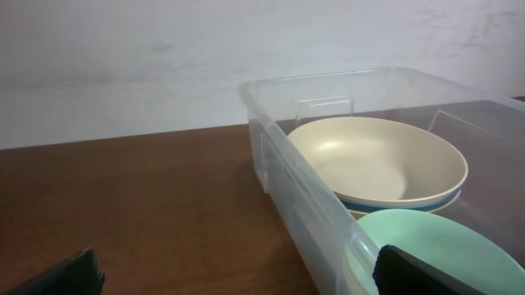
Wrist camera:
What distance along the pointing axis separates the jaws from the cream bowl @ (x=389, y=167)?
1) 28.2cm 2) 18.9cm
1)
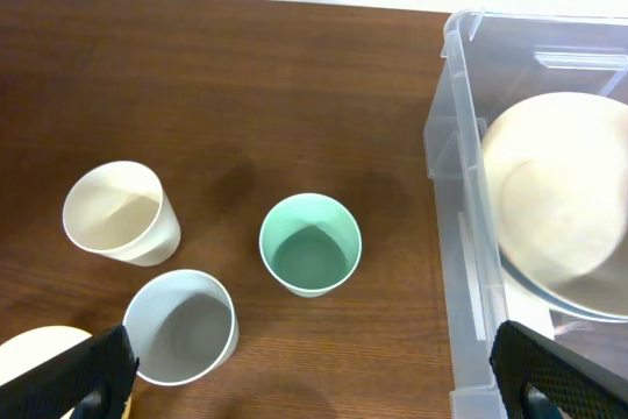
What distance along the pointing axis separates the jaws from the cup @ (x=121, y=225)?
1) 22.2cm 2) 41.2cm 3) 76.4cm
1)
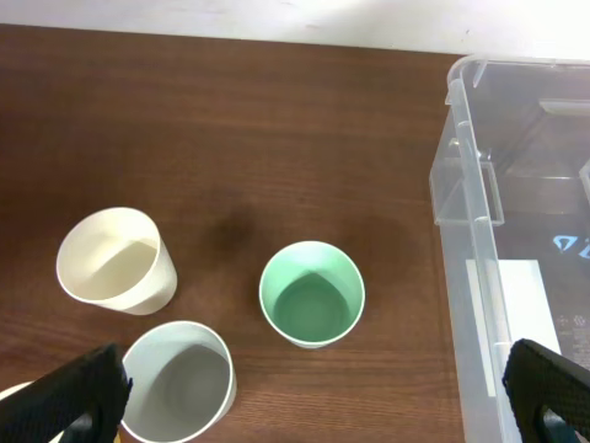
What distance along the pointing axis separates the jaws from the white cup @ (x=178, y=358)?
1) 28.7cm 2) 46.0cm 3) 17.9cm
3)
